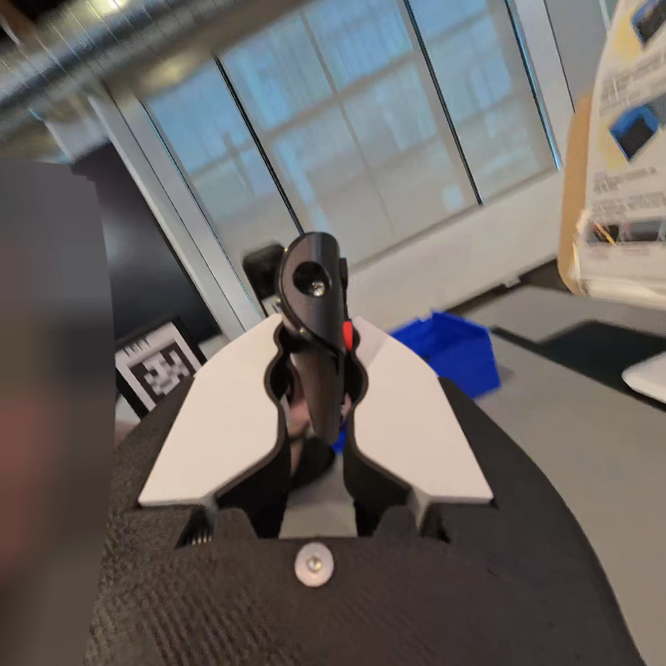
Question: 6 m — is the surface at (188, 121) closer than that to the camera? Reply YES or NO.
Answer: YES.

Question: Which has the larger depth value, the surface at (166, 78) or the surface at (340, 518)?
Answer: Looks like the surface at (166, 78).

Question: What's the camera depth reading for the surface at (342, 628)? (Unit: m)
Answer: Looks like 0.04 m.

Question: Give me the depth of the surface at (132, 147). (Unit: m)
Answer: It's 2.52 m away.

